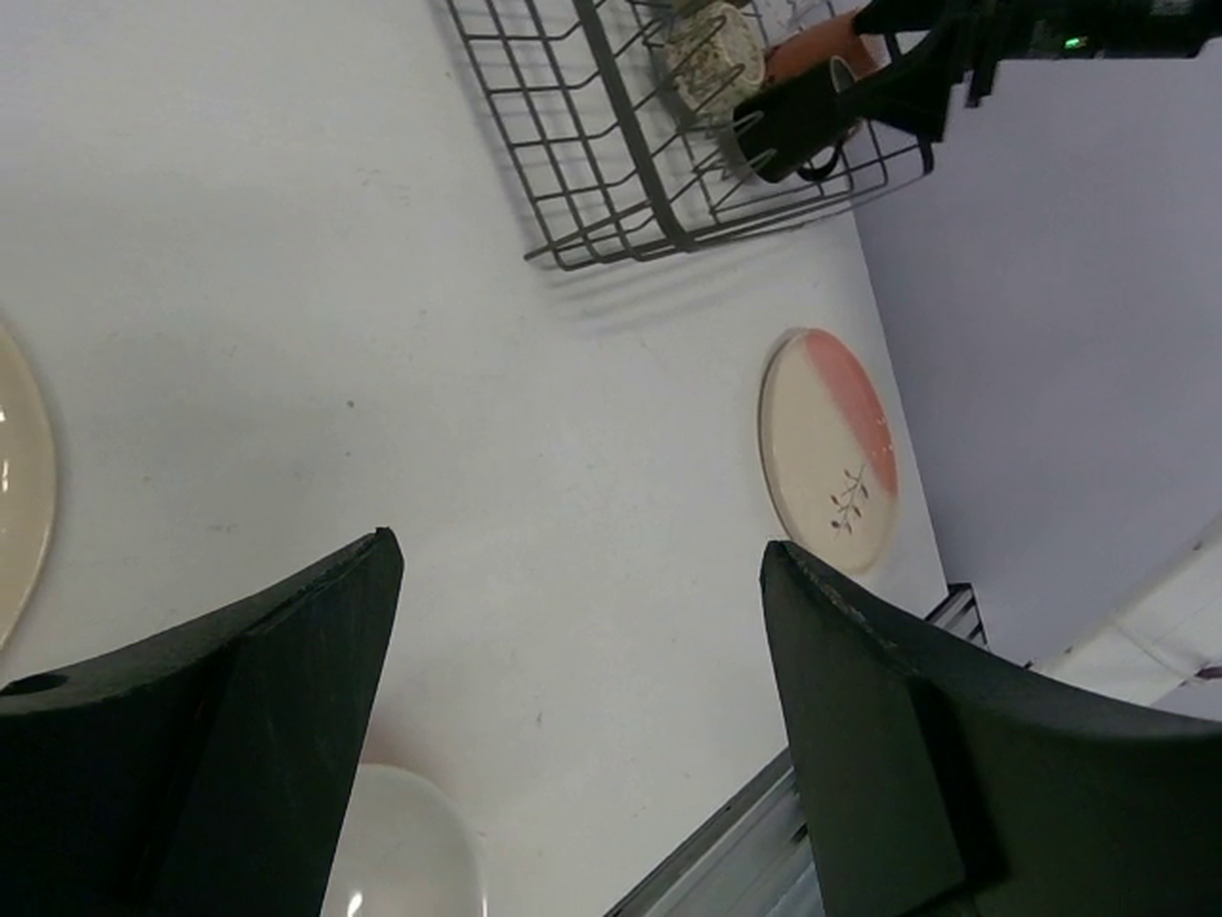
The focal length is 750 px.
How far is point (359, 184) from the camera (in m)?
0.352
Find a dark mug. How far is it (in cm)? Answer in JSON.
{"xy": [791, 123], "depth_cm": 54.5}
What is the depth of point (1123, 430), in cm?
68.7
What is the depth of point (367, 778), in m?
0.256
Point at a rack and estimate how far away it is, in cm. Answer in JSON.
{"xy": [566, 81], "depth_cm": 46.7}
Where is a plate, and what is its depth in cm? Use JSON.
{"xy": [825, 434], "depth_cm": 62.5}
